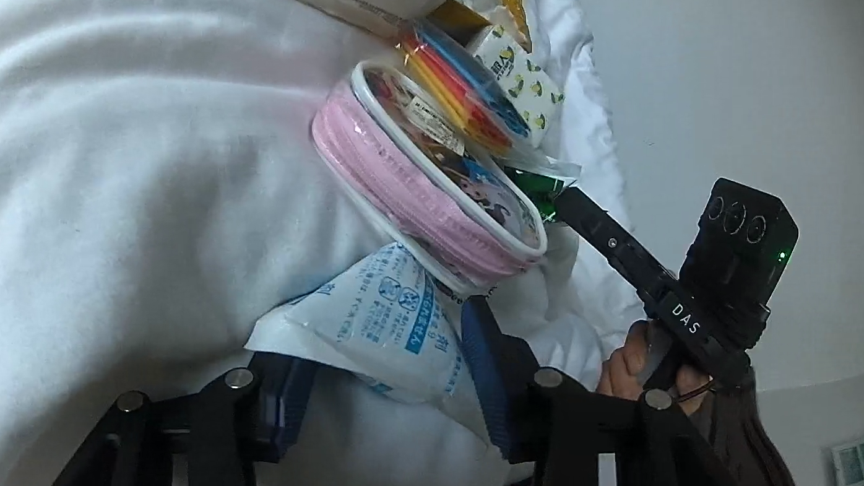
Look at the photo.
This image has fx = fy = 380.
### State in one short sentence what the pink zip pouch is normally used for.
It is used to hold and carry small items.

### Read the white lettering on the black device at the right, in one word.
DAS

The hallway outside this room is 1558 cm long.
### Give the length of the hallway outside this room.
1558 cm

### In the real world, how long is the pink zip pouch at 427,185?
9 cm

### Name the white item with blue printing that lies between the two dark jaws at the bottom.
A soft printed packet

